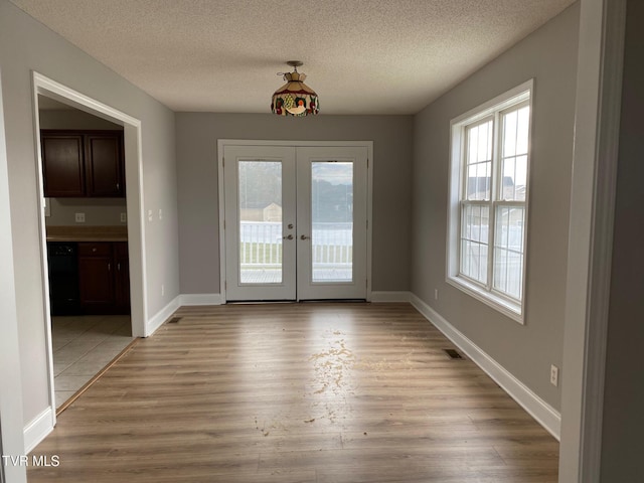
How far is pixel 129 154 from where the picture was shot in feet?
13.3

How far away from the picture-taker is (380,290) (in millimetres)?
5746

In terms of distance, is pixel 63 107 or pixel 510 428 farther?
pixel 63 107

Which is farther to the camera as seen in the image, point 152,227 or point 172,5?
point 152,227

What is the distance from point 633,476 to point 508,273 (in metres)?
1.87

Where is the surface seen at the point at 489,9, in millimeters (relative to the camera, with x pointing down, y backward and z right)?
(-1335, -2387, 964)

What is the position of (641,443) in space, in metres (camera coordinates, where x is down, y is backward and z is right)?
(0.70, -1.44, 1.11)

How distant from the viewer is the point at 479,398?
2920 mm

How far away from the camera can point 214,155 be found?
5430 millimetres

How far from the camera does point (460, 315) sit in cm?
396

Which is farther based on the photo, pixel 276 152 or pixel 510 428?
pixel 276 152

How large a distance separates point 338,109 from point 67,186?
3.33m

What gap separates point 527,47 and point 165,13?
7.58 ft

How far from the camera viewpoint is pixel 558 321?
2.46 metres

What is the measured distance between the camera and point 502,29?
8.77ft

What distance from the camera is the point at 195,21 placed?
2562 mm

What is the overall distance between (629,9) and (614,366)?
1.16m

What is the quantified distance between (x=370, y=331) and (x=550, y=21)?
3114 millimetres

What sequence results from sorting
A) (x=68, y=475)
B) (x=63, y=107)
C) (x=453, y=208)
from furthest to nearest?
(x=63, y=107) → (x=453, y=208) → (x=68, y=475)

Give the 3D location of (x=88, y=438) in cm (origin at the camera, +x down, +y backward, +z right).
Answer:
(115, -243, -137)

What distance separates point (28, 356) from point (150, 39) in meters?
2.17

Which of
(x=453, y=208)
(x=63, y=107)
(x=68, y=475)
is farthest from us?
(x=63, y=107)

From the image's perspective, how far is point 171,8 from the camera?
7.84 ft
